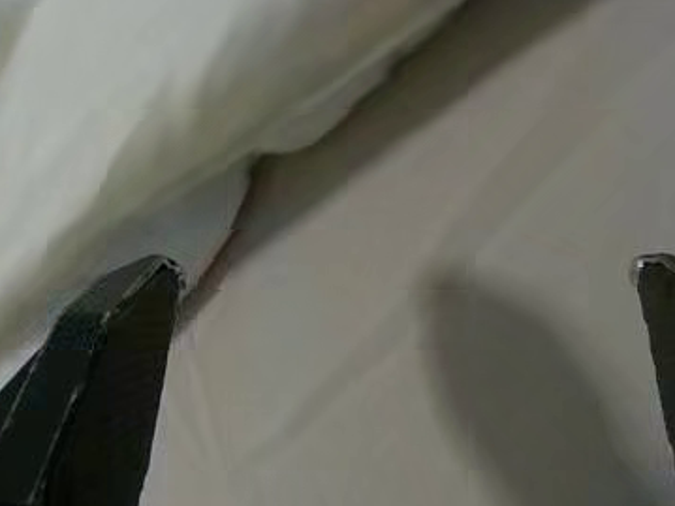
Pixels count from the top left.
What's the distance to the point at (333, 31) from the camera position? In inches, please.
It's about 5.1 inches away.
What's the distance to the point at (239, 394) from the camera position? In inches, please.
It's about 6.6 inches away.
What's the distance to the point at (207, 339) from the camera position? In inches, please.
It's about 6.8 inches away.
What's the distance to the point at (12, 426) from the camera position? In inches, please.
It's about 2.8 inches away.
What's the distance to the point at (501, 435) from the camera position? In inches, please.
It's about 5.6 inches away.
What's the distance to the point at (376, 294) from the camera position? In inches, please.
It's about 6.2 inches away.
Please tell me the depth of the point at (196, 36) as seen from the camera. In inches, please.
Close to 5.2 inches.
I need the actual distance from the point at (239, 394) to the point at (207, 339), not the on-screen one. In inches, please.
That's roughly 0.6 inches.
